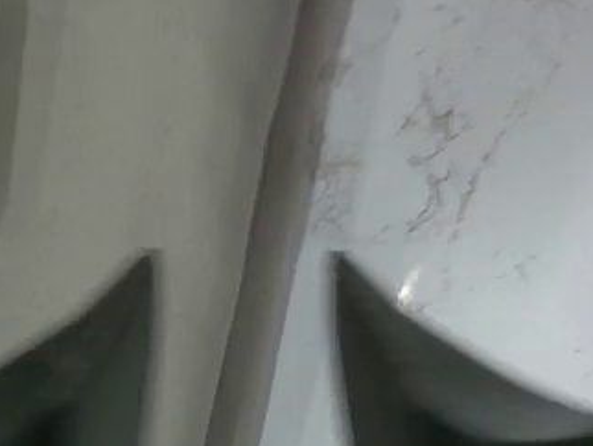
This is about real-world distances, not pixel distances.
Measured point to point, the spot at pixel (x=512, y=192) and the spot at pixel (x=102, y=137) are 5.5 inches apart.
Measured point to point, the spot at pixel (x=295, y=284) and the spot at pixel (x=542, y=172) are 3.6 inches apart.
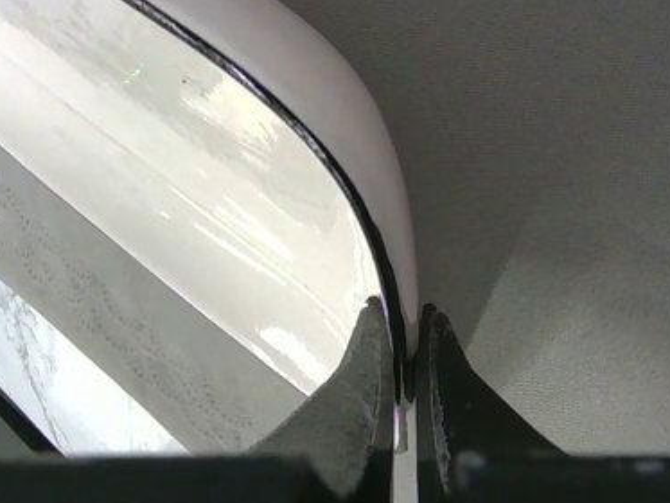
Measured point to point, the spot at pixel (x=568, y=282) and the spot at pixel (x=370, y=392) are 2.8 inches apart.
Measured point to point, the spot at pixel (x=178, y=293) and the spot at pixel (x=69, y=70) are 3.3 inches apart.
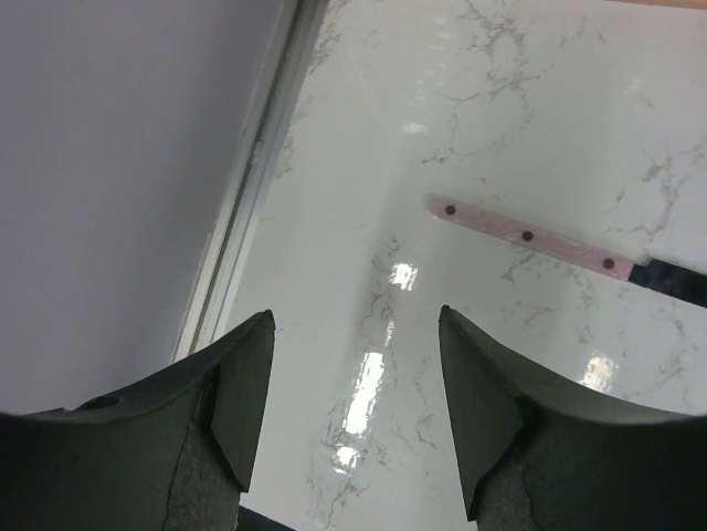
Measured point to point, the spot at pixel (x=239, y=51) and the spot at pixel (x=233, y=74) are 0.6 inches apart.
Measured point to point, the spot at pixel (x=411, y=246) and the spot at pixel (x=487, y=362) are 6.8 inches apart.
